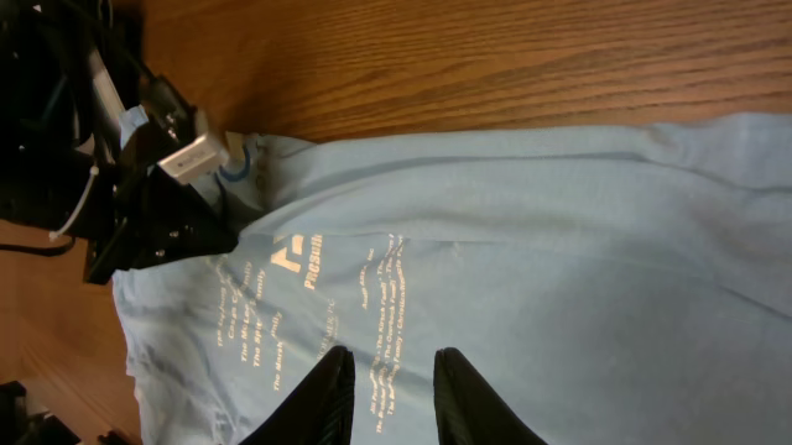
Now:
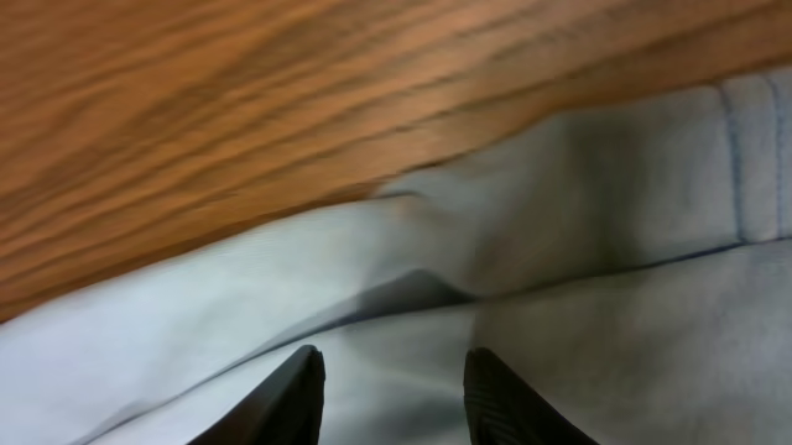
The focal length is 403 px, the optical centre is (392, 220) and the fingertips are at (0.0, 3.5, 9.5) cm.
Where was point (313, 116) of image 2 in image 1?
[585, 93]
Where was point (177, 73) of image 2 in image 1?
[521, 60]
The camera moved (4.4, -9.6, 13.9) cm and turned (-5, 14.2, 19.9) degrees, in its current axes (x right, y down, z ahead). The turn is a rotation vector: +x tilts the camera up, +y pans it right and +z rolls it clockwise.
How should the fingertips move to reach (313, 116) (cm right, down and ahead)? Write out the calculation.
Match in image 1: (585, 93)
Lens distortion: small
With the camera's turn undone = (585, 93) rotated by (5, -14.2, -19.9) degrees = (423, 24)
Parallax in x = 423 − 313 = 110 px
Pixels from centre = 423 − 392 = 31 px
Depth = (focal length × move right − pixels from centre × move ahead) ÷ parallax = (403 × 4.4 − 31 × 13.9) ÷ 110 = (1773.2 − 430.9) ÷ 110 = 1342.3 ÷ 110 = 12.2 cm
Right of the camera = (x − centre x) × depth ÷ focal length = (313 − 392) × 12.2 ÷ 403 = -2.4 cm
Down from the camera = (y − centre y) × depth ÷ focal length = (116 − 220) × 12.2 ÷ 403 = -3.1 cm
Offset = (right, down, depth) − fingertips = (-2.4, -3.1, 12.2) − (0.0, 3.5, 9.5) = (-2.4, -6.6, 2.7) cm
Would the fingertips close on that exact spot? no
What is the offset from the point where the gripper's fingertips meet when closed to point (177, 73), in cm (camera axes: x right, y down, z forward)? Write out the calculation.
Match in image 1: (521, 60)
Lens distortion: small
With the camera's turn undone = (521, 60) rotated by (5, -14.2, -19.9) degrees = (354, 6)
Parallax in x = 354 − 177 = 177 px
Pixels from centre = 354 − 392 = -38 px
Depth = (focal length × move right − pixels from centre × move ahead) ÷ parallax = (403 × 4.4 − (-38) × 13.9) ÷ 177 = (1773.2 − (-528.2)) ÷ 177 = 2301.4 ÷ 177 = 13.0 cm
Right of the camera = (x − centre x) × depth ÷ focal length = (177 − 392) × 13.0 ÷ 403 = -6.9 cm
Down from the camera = (y − centre y) × depth ÷ focal length = (73 − 220) × 13.0 ÷ 403 = -4.7 cm
Offset = (right, down, depth) − fingertips = (-6.9, -4.7, 13.0) − (0.0, 3.5, 9.5) = (-6.9, -8.2, 3.5) cm
Would the fingertips close on that exact spot? no
